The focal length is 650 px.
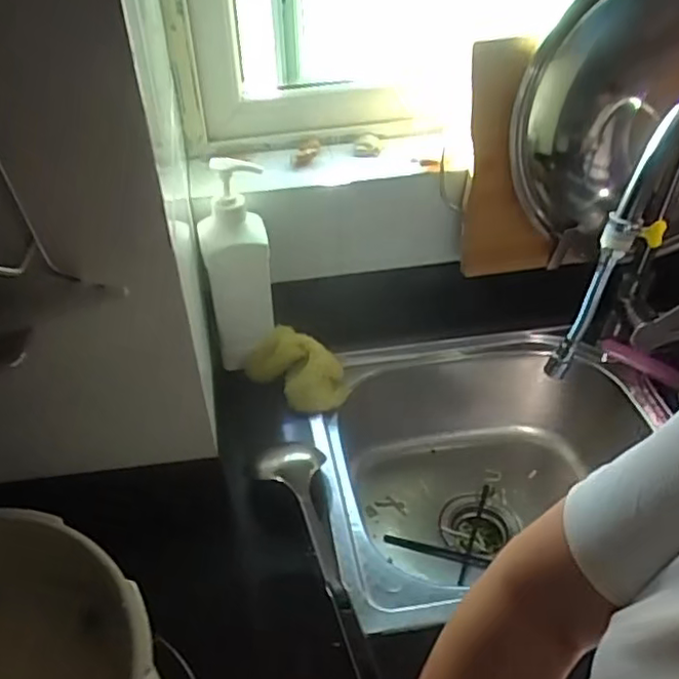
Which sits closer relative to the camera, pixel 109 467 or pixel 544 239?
pixel 109 467

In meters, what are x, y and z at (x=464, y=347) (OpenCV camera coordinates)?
(0.173, 0.012, 0.930)

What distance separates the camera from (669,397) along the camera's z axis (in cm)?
87.1

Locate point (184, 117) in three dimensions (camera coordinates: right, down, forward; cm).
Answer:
(-19.8, -28.2, 83.6)

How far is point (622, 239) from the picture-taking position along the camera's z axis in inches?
24.96

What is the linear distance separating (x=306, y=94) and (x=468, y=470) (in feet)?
1.921

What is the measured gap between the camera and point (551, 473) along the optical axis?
1.008 meters

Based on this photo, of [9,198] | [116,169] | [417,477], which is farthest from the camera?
[417,477]

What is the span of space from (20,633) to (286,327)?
0.495 m

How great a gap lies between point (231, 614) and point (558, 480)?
590 mm

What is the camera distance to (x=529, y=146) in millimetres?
828

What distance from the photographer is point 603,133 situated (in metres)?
0.810

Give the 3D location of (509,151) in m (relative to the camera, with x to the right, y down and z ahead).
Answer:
(0.206, -0.229, 0.828)

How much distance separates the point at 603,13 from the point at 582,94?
97 millimetres

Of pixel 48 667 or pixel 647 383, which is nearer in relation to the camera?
pixel 48 667

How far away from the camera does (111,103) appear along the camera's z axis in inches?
17.39

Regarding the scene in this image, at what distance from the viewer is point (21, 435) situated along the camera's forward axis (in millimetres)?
586

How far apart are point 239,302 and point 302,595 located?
0.364m

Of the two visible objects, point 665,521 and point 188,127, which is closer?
point 665,521

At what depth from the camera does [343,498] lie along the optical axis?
74.6 cm

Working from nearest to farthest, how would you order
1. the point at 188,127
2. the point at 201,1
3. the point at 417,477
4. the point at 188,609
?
the point at 188,609 → the point at 201,1 → the point at 188,127 → the point at 417,477

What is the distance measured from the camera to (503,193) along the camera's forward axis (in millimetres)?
883

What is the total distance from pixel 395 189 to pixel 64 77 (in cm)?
46.2
